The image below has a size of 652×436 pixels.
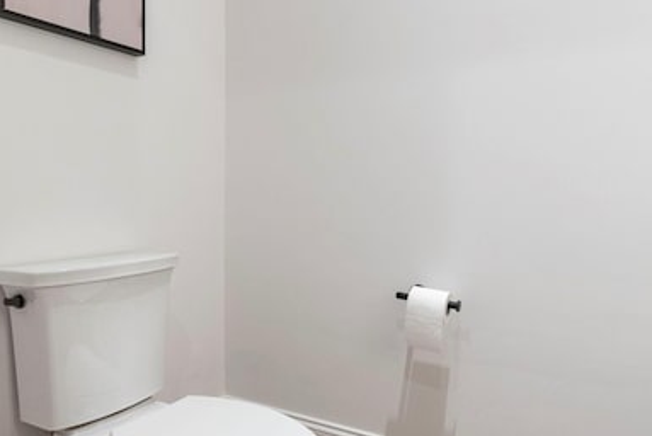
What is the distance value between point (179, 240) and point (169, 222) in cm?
8

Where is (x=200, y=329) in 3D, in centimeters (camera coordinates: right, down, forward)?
(-43, 38, 173)

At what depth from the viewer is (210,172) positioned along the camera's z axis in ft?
5.82

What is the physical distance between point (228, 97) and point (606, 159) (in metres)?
1.19

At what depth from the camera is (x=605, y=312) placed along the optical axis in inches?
50.1

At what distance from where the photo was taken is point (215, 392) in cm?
179

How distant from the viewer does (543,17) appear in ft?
4.41

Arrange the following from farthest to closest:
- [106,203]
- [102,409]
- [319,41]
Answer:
[319,41] → [106,203] → [102,409]

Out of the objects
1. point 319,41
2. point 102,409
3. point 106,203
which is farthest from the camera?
point 319,41

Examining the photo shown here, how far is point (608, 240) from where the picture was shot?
1272 millimetres

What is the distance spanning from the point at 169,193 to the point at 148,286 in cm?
40

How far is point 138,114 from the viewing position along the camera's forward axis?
1.51 metres

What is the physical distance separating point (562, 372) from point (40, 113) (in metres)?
1.45

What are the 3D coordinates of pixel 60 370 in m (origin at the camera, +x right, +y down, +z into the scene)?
(-0.59, 0.34, 1.11)

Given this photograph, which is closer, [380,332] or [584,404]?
[584,404]

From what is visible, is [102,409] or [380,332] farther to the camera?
[380,332]

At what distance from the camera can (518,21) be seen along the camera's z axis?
54.0 inches

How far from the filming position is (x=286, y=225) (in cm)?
171

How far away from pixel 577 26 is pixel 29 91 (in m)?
1.33

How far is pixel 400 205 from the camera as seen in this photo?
4.97ft

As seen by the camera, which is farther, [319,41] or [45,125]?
[319,41]

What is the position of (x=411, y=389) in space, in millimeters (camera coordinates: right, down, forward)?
(249, 506, 1493)

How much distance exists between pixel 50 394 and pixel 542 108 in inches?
53.6
